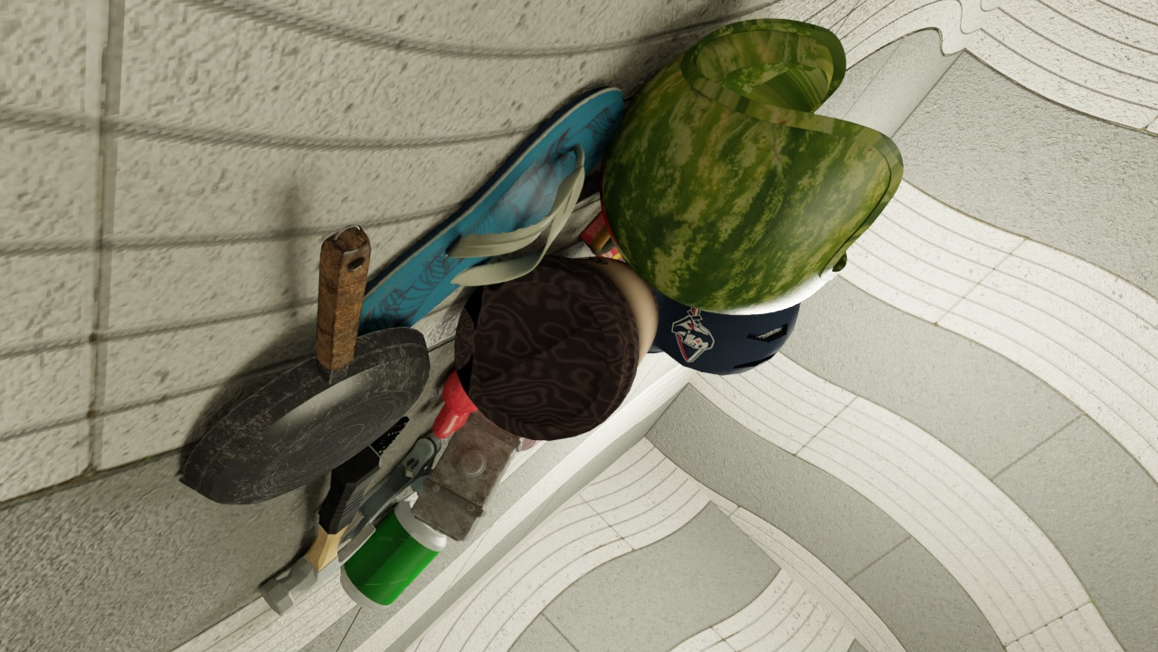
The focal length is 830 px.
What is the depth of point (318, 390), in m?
0.553
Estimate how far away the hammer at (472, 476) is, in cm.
113.1
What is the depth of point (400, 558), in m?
1.089
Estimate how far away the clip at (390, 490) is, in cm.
103.2
